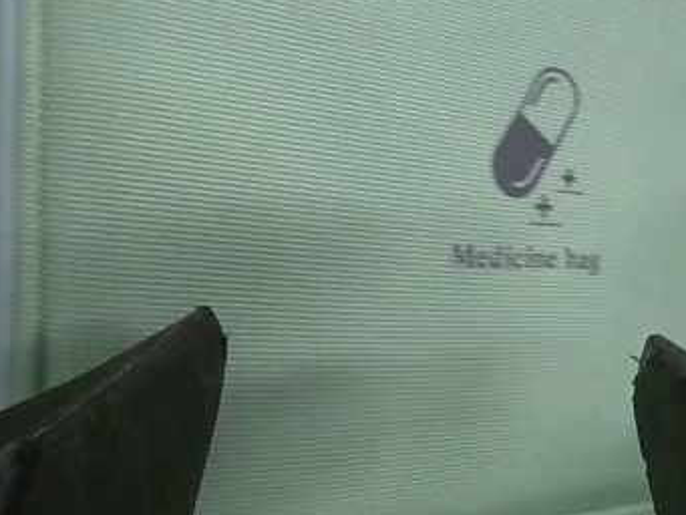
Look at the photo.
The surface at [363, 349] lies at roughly 21 centimeters from the camera.
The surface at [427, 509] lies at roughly 22 centimeters from the camera.
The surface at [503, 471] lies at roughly 23 centimeters from the camera.
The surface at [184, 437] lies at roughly 15 centimeters from the camera.
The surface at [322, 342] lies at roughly 20 centimeters from the camera.
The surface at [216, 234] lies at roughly 19 centimeters from the camera.
